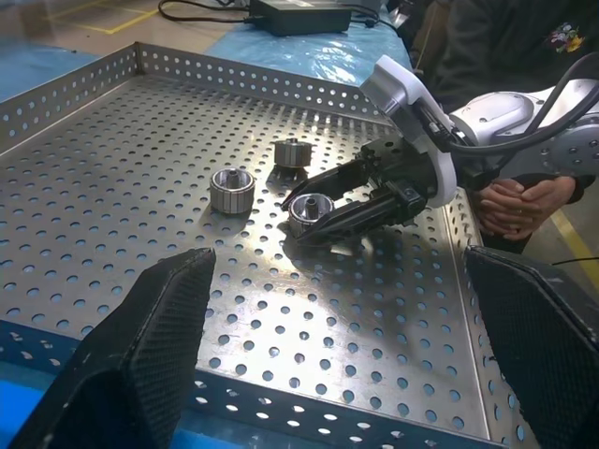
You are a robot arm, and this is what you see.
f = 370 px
(1) teleop here, will the metal roller seen at column 231, row 184 fit between the pads at 7 cm open?
Solution: yep
(2) How far is the metal roller seen at column 231, row 184 from me, looking through this camera? A rough figure will do.
Solution: 29 cm
